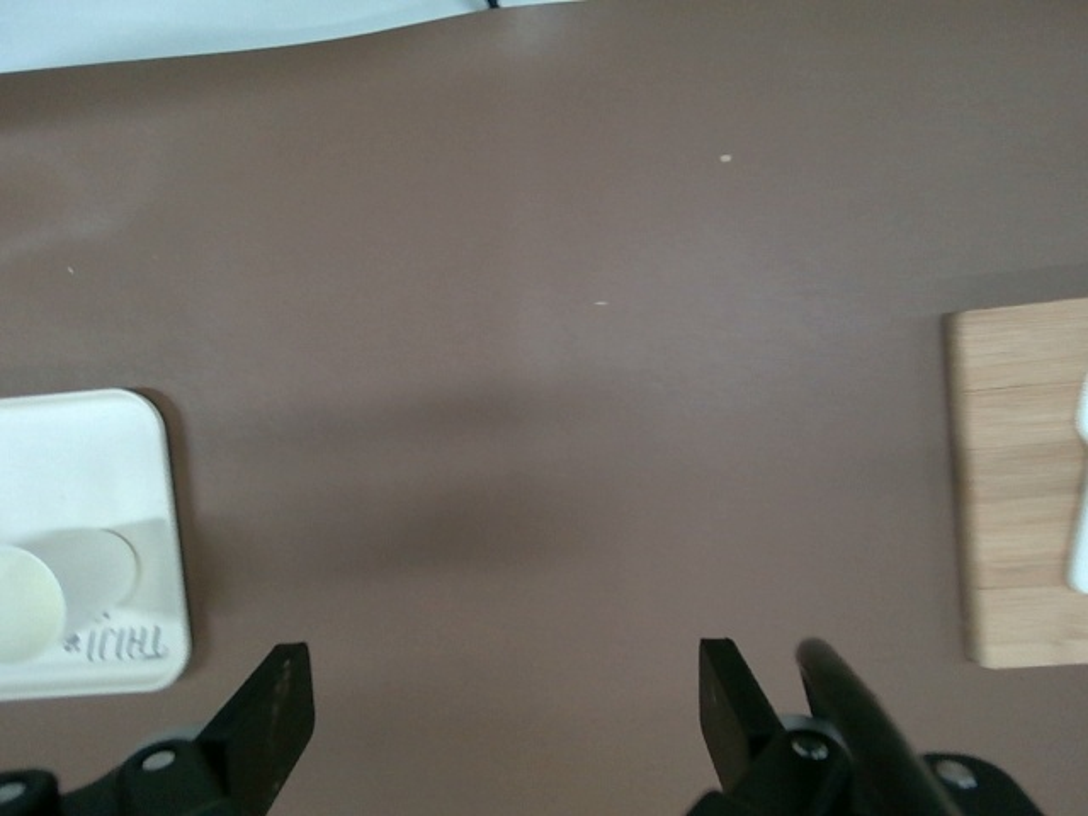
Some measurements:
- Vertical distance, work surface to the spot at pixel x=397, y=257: 0.0 cm
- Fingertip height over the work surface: 29.3 cm
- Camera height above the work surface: 45.1 cm
